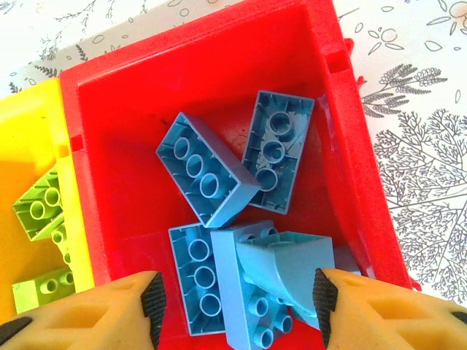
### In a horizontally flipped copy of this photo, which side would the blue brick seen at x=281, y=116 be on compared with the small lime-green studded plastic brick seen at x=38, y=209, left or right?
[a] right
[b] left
b

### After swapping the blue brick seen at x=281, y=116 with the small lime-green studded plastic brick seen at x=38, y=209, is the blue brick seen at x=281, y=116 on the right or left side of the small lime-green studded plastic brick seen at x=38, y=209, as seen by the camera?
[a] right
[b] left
b

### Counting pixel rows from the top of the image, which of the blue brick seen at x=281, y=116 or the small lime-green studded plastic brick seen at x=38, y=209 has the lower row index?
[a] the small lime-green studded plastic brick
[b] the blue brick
b

